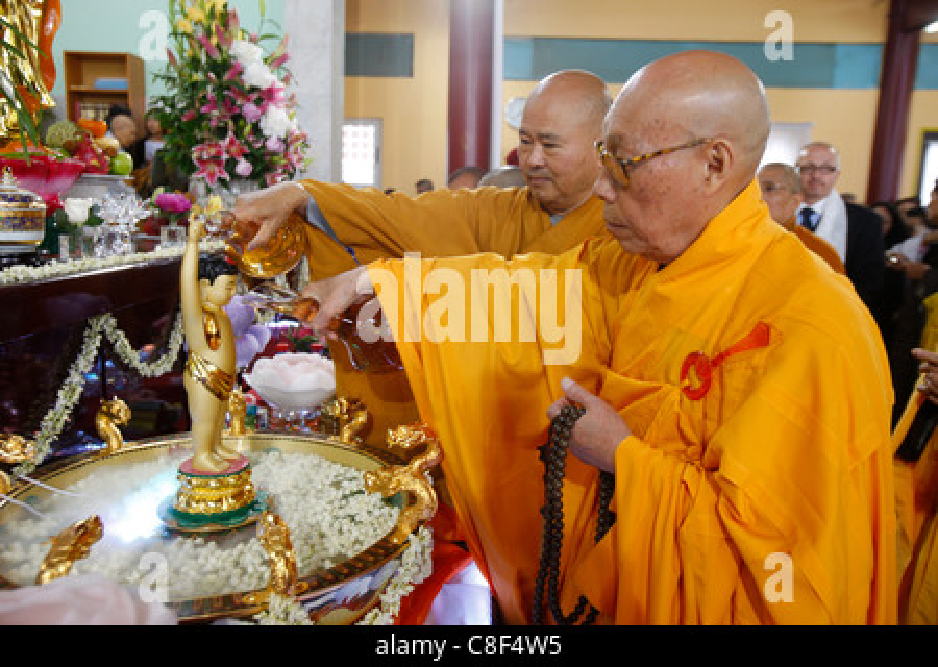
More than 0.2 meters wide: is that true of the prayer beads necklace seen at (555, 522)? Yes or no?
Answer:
no
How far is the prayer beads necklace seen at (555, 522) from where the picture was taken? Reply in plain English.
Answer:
Depth: 1.5 meters.
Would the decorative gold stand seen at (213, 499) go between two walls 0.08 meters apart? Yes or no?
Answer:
no
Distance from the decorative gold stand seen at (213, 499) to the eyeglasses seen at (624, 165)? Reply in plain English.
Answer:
approx 0.8 meters
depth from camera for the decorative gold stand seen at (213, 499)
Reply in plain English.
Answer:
1.3 meters or so.
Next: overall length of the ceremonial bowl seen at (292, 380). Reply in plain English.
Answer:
My estimate is 0.2 meters.
